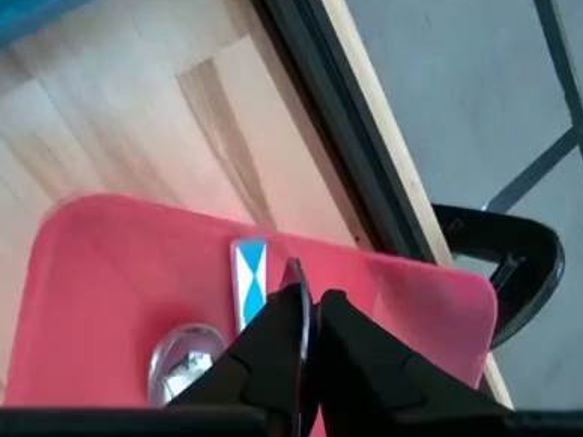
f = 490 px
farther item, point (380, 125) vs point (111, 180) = point (380, 125)
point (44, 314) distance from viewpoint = 18.5 cm
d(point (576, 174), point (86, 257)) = 183.4 cm
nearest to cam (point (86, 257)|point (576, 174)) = point (86, 257)
